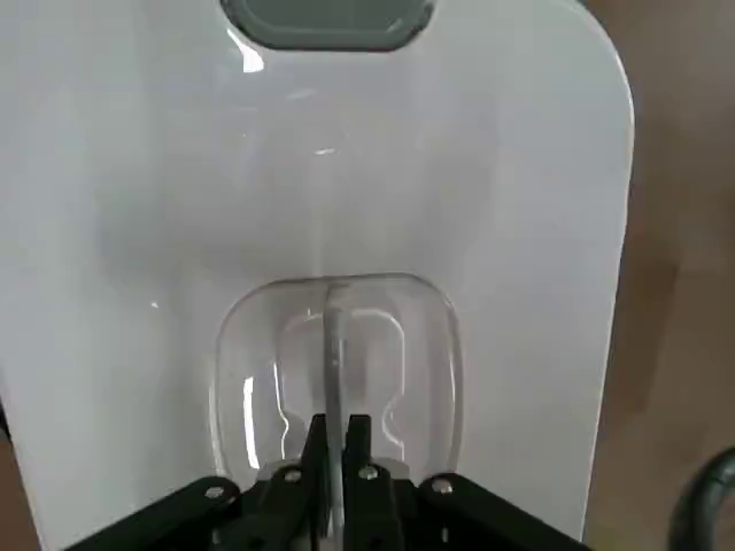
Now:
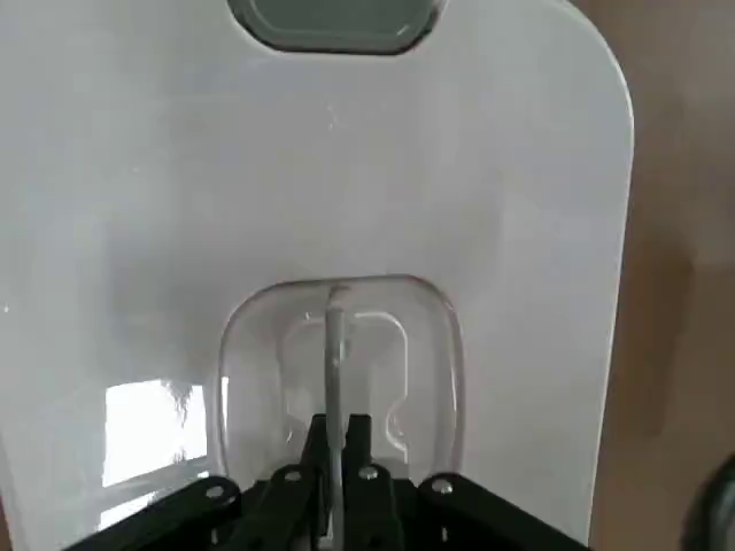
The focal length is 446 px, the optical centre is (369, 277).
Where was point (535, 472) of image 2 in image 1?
[541, 461]
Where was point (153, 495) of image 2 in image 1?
hidden
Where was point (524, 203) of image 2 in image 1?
[541, 272]
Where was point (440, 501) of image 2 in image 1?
on the gripper
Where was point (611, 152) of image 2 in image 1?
[609, 227]
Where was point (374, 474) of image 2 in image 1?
on the gripper
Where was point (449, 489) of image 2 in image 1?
on the gripper
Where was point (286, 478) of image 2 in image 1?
on the gripper
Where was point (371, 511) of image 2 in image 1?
on the gripper
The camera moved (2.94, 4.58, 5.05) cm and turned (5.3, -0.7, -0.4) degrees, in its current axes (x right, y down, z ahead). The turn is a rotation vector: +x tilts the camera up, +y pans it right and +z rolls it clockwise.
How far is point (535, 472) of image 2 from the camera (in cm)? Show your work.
In image 1: (541, 461)
Lens distortion: small
With the camera's turn undone = (541, 461) rotated by (-5.3, 0.7, 0.4) degrees = (554, 514)
Parallax in y = 514 - 472 = 42 px
Pixels from centre = 514 - 277 = 237 px
Depth = (focal length * move down - pixels from centre * move ahead) / parallax = (446 * 4.58 - 237 * 5.05) / 42 = (2042.68 - 1196.85) / 42 = 845.83 / 42 = 20.1 cm
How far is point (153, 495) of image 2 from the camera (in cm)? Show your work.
In image 1: hidden, so can't triangulate
Depth ~ 15.7 cm
